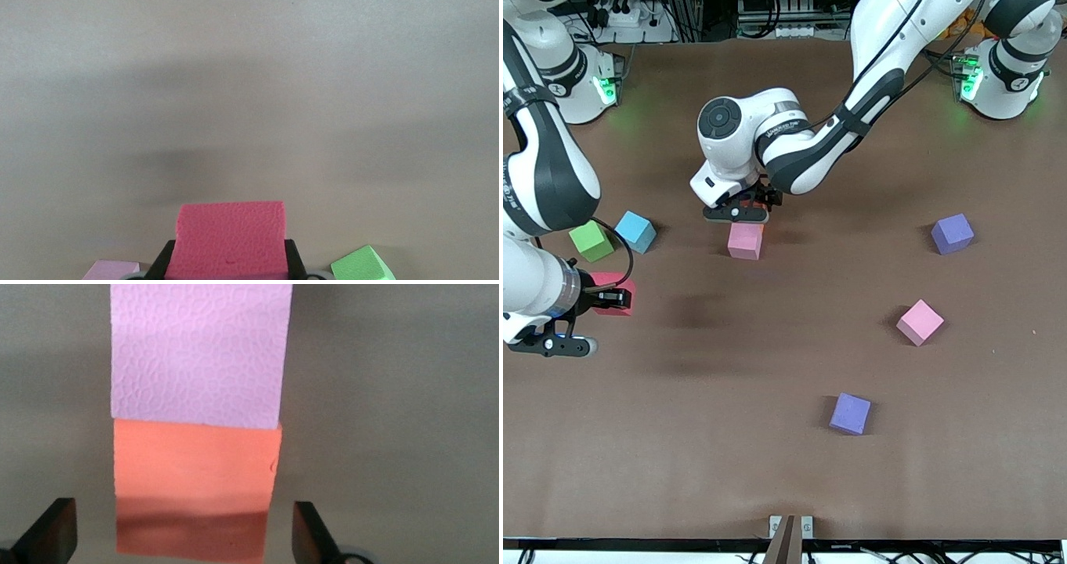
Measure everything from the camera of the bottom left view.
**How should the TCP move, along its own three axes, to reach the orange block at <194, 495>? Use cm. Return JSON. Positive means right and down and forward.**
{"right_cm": 0.5, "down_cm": -2.0, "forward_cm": -2.2}

